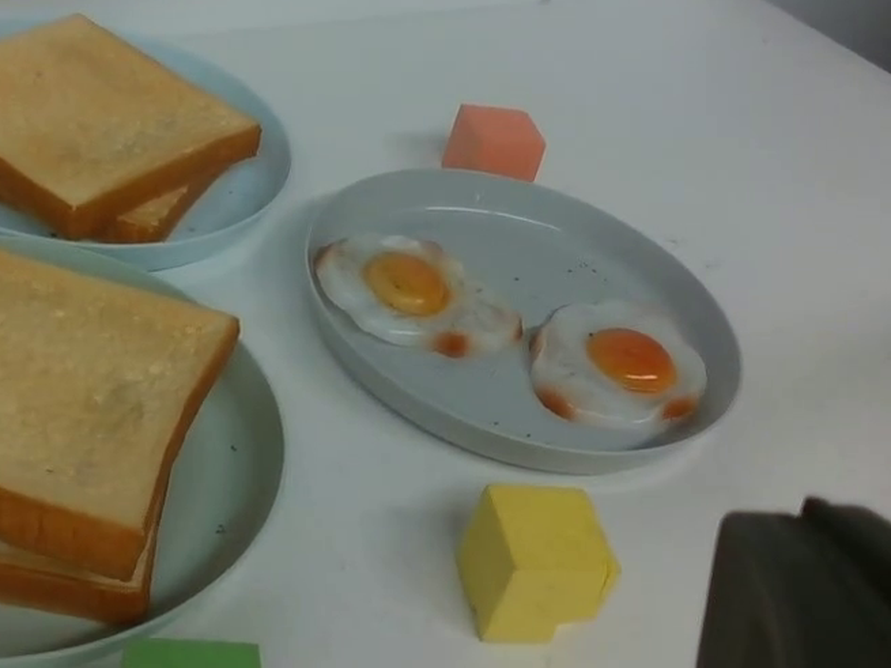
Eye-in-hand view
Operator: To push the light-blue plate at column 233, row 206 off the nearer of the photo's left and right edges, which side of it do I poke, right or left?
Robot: Right
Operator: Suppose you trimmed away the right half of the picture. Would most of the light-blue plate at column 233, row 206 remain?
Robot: Yes
